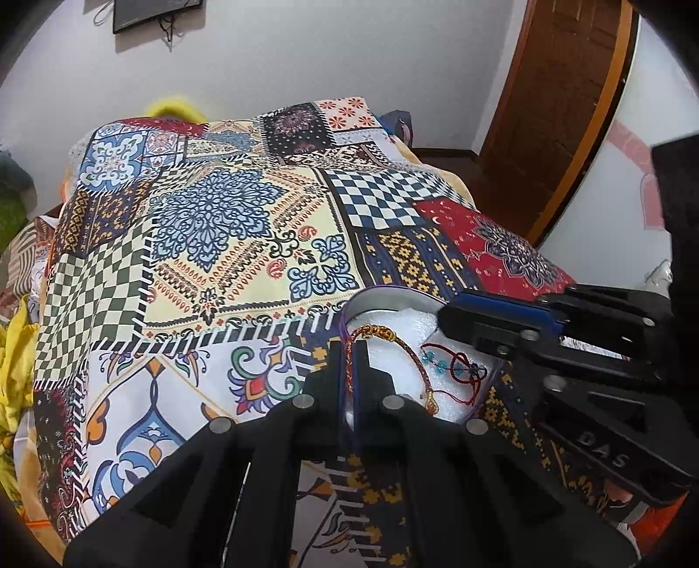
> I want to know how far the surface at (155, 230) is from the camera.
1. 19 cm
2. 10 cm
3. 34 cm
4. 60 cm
1. 19 cm
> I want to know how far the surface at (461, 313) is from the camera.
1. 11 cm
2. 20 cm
1. 11 cm
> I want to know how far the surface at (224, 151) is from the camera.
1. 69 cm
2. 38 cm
2. 38 cm
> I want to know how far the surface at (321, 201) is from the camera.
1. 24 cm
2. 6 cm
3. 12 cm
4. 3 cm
1. 24 cm
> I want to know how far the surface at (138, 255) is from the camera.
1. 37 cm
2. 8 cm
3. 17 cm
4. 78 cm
3. 17 cm
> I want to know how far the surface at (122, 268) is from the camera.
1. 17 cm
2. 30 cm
1. 17 cm
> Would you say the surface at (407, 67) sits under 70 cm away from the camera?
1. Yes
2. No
2. No
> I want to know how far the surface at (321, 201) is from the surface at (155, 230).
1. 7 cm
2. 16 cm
2. 16 cm
